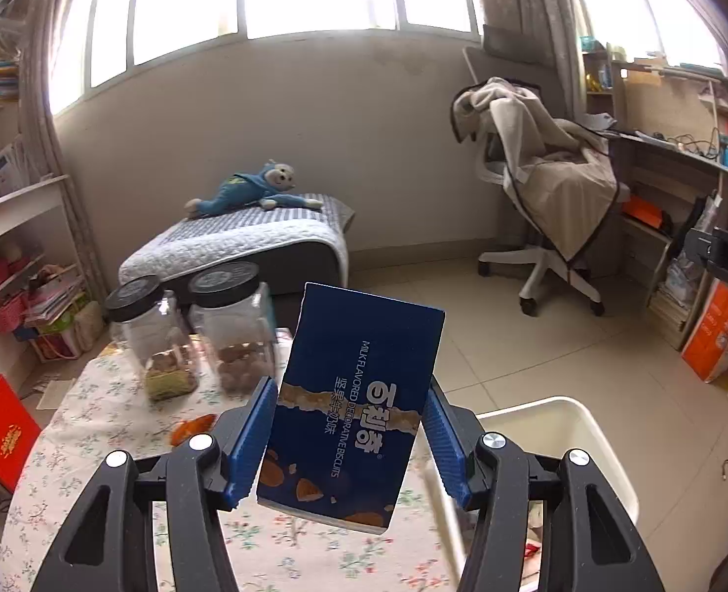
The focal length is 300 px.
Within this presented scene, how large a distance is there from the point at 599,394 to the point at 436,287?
0.728 metres

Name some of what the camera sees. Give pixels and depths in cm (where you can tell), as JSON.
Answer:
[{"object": "dark blue biscuit box", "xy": [354, 401], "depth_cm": 10.4}, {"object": "floral tablecloth", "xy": [106, 425], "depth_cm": 30.3}, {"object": "orange wrapper", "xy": [190, 427]}, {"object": "blue plush", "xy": [245, 188], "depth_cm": 85.0}, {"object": "white trash bin", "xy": [575, 425], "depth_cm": 30.8}]

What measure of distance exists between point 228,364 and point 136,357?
0.457 feet

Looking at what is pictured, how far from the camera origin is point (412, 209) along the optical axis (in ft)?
4.182

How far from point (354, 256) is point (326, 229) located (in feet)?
2.188

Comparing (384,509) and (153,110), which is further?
(153,110)

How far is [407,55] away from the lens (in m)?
0.949

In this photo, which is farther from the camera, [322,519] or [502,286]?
[502,286]

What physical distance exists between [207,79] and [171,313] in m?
1.047

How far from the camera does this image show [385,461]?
0.325 ft

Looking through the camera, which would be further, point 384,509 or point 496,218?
point 496,218

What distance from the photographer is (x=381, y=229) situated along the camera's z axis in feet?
4.231

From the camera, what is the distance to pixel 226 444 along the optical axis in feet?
0.236

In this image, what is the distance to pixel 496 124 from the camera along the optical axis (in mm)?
735

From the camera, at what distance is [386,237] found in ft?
4.305

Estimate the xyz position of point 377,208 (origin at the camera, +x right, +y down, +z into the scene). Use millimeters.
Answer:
(58, -369, 1245)

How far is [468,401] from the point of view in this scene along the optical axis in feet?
2.207

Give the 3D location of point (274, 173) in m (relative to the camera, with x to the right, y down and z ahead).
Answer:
(-0.275, -0.384, 0.867)
